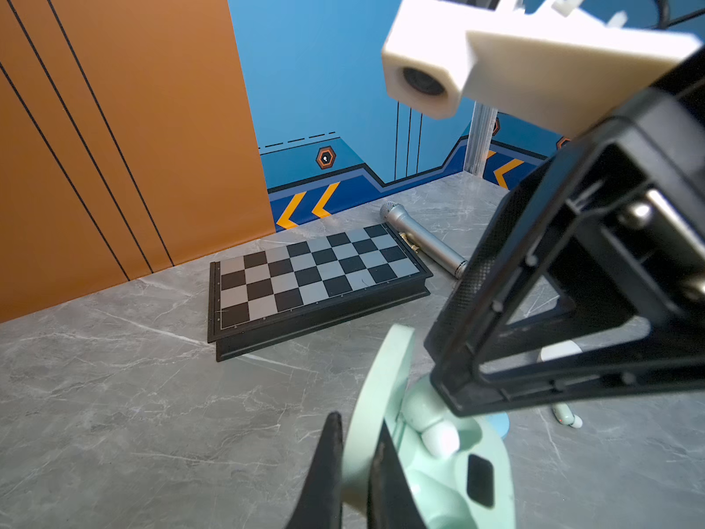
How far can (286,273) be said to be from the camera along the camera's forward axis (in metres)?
0.457

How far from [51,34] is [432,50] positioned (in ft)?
1.665

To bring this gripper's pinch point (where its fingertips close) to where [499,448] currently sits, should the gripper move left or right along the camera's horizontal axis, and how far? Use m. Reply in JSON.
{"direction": "right", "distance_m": 0.052}

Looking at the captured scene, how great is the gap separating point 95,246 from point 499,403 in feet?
2.023

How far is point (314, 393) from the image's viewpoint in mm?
350

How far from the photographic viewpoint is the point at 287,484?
28.4 centimetres

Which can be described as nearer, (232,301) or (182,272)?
(232,301)

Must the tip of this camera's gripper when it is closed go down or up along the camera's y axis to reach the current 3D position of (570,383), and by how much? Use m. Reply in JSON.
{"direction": "up", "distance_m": 0.017}

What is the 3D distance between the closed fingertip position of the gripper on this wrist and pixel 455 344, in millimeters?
41

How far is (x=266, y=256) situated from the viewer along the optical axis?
48.9cm

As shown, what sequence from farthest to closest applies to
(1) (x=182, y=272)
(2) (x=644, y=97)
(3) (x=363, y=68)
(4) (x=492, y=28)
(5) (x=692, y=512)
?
(3) (x=363, y=68) > (1) (x=182, y=272) > (5) (x=692, y=512) > (4) (x=492, y=28) > (2) (x=644, y=97)

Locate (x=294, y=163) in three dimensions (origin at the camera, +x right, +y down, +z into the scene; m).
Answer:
(-0.116, -0.191, 0.595)

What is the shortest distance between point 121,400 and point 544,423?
47.7 centimetres

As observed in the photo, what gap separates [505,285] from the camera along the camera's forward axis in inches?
3.34

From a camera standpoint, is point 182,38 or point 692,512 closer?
point 692,512

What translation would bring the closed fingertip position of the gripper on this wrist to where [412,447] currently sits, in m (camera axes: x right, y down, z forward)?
(0.021, 0.010, 0.008)

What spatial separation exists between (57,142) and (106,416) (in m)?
0.347

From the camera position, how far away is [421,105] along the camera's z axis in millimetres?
123

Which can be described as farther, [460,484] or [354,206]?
[354,206]

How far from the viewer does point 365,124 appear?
0.633 m

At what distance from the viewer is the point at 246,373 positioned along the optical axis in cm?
37.3

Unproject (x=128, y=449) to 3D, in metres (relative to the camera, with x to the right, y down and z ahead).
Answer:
(-0.233, 0.180, 0.313)

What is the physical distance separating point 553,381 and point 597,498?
0.295 m

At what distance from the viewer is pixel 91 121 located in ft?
1.350

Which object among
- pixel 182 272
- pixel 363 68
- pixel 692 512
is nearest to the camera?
pixel 692 512

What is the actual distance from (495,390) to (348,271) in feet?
1.204

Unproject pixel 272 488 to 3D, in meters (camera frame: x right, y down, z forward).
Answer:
(-0.075, 0.196, 0.282)
